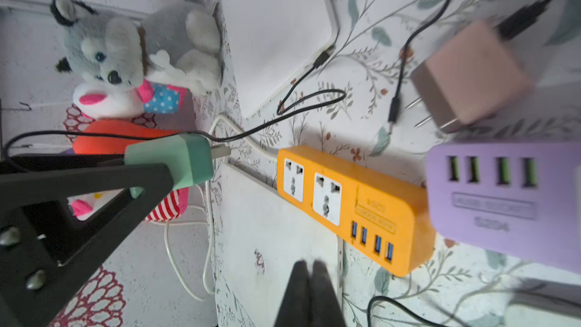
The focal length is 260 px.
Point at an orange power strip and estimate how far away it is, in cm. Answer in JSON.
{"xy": [354, 200], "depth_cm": 19.5}
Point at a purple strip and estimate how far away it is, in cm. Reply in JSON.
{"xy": [543, 203], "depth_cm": 10.9}
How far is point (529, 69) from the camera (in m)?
0.134
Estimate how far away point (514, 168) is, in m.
0.117
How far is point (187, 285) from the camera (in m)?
0.566
